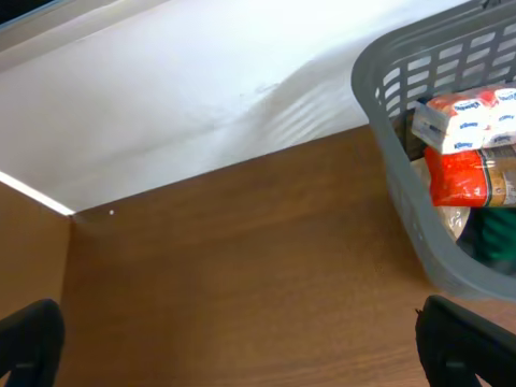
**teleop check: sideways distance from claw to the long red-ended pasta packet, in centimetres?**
right: 27.9 centimetres

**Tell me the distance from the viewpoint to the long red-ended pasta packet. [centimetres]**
41.8 centimetres

